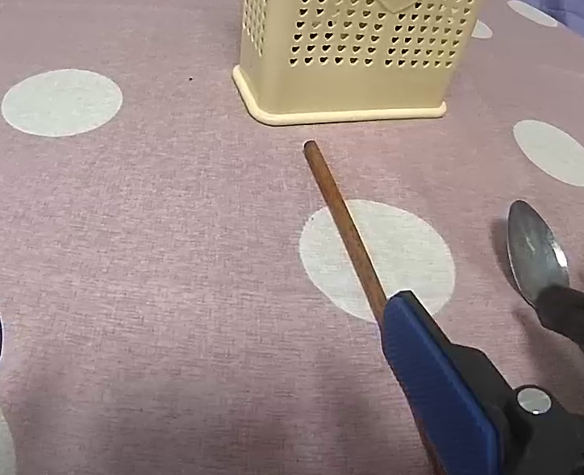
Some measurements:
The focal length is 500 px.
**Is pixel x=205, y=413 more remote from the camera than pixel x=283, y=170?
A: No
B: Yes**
A

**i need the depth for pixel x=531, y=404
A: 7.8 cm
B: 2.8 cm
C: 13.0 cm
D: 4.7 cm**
A

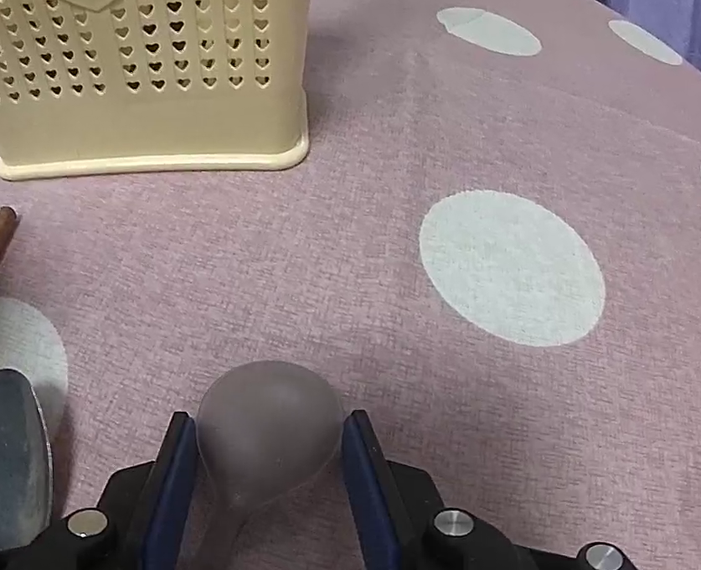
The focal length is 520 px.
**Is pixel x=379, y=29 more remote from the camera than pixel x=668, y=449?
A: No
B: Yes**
B

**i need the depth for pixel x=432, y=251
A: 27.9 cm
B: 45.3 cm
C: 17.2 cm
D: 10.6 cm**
C

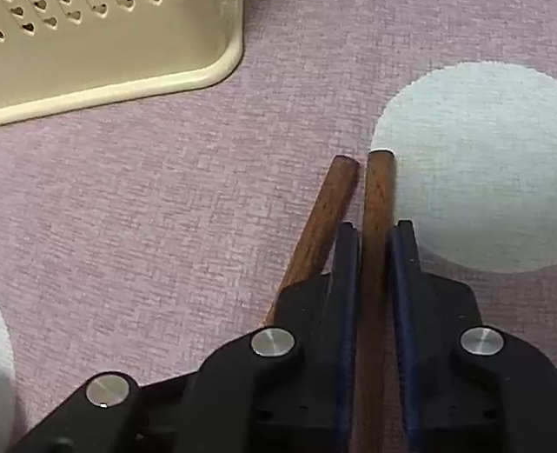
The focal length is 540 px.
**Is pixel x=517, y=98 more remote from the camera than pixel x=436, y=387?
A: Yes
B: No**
A

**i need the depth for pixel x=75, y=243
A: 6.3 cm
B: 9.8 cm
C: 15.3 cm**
C

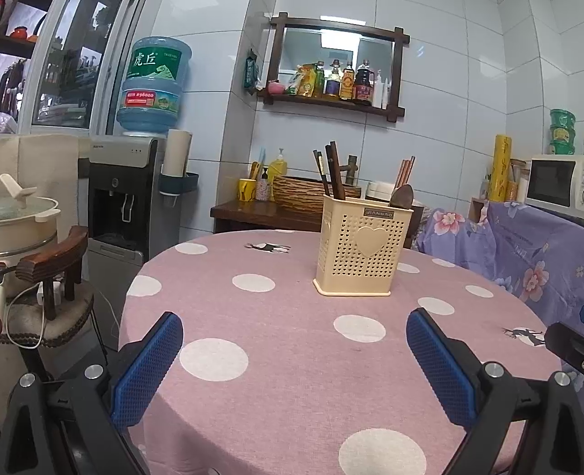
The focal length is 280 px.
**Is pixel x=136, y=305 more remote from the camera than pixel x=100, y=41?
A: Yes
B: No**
B

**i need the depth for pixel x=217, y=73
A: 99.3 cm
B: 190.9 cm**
A

